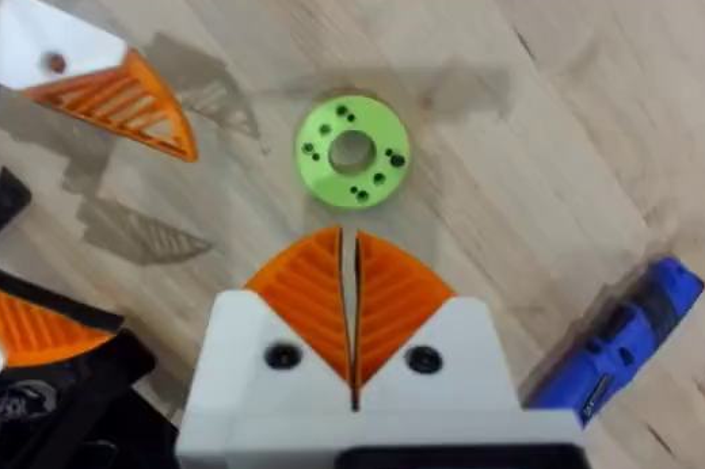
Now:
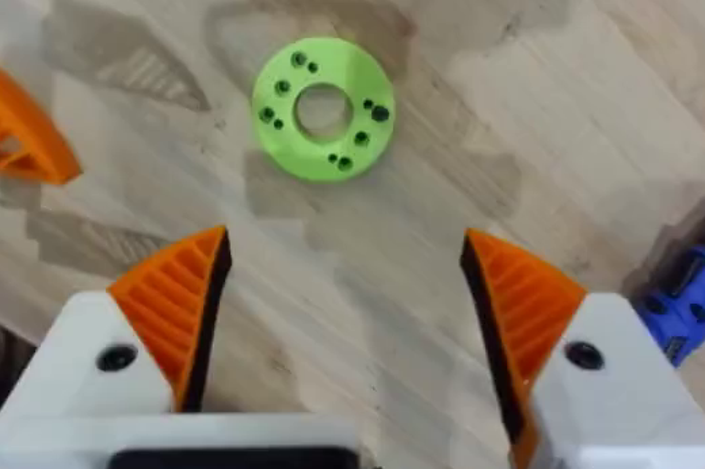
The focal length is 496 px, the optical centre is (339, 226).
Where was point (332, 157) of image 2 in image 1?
[354, 189]
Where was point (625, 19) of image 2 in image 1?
[587, 121]
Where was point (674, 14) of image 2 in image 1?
[622, 123]
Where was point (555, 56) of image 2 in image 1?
[533, 139]
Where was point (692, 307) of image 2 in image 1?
[620, 349]
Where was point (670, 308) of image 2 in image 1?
[603, 349]
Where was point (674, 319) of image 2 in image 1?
[605, 358]
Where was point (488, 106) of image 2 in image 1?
[479, 169]
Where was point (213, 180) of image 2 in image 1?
[250, 195]
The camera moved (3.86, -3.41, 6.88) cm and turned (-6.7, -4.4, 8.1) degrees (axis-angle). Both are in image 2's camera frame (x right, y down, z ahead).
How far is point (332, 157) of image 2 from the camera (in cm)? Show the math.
In image 1: (354, 189)
Lens distortion: small
Corrected for the turn = (354, 189) rotated by (6.7, 4.4, -8.1) degrees = (383, 125)
Disparity in x = 383 − 332 = 51 px
Pixels from centre = 383 − 339 = 44 px
Depth = (focal length × move right − pixels from centre × move ahead) / disparity = (496 × 3.86 − 44 × 6.88) / 51 = (1914.56 − 302.72) / 51 = 1611.84 / 51 = 31.6 cm
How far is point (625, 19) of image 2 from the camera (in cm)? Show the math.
In image 1: (587, 121)
Lens distortion: small
Corrected for the turn = (587, 121) rotated by (6.7, 4.4, -8.1) degrees = (624, 13)
Disparity in y = 13 − 19 = -6 px, too small to triangulate
Depth by eye ≈ 29.9 cm
